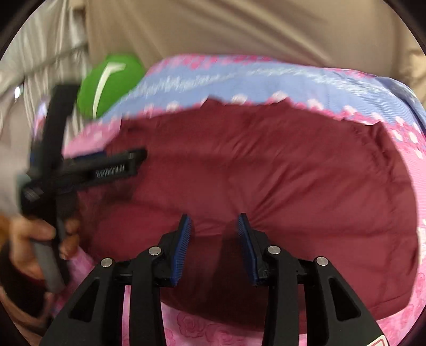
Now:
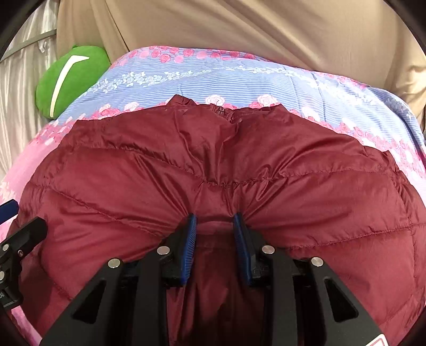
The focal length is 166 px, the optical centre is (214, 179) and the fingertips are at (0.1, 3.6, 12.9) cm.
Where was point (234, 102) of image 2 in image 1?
[254, 100]
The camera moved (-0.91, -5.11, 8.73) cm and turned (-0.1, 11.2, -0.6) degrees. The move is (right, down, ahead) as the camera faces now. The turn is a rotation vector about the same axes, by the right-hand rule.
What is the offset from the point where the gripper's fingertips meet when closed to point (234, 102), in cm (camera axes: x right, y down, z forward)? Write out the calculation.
In image 1: (254, 100)
Lens distortion: too large to triangulate
Depth ≈ 30.2 cm
Right of the camera ≈ 4.1 cm
Down from the camera ≈ -15.4 cm
Offset = (right, down, depth) - fingertips = (4.1, -15.4, 30.2) - (0.1, 3.6, 12.9) = (4.0, -19.0, 17.3) cm
Would closing now pinch that exact spot? no
